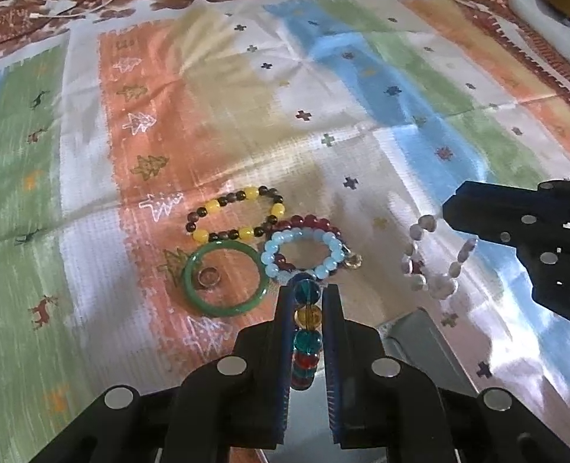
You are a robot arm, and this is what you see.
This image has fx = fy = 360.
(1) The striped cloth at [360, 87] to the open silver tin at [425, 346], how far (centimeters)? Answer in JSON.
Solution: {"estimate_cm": 36.5}
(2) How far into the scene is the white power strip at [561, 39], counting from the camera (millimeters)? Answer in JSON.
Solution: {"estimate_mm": 680}
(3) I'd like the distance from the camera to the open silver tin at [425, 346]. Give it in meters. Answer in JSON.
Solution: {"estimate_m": 0.238}
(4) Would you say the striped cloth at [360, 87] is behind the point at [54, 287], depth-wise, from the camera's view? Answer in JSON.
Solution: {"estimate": true}
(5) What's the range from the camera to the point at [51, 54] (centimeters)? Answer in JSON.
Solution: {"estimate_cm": 46.0}
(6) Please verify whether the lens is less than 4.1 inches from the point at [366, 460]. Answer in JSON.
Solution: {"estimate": false}
